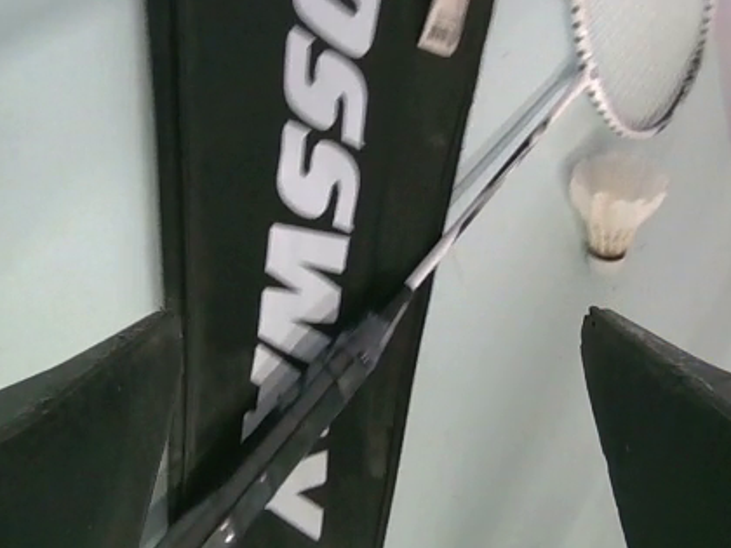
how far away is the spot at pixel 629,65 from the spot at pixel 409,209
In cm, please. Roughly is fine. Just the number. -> 26
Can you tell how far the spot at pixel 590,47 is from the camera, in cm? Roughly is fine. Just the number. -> 47
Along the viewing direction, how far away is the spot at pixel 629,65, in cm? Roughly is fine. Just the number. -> 51
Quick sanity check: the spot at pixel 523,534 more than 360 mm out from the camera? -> yes
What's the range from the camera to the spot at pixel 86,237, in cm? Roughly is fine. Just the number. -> 26
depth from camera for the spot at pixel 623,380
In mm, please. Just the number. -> 125
